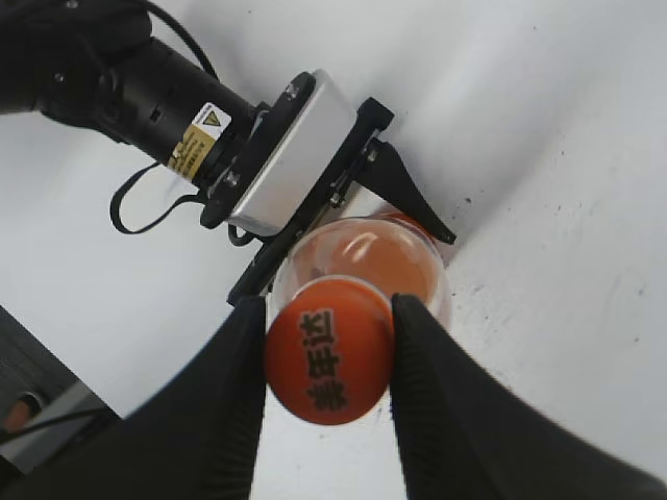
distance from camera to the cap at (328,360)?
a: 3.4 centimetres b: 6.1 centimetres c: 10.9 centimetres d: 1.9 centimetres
c
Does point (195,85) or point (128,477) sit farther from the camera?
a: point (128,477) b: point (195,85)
b
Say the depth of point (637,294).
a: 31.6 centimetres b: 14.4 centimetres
a
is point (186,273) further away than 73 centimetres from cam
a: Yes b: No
b
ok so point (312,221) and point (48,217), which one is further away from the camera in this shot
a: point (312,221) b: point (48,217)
b
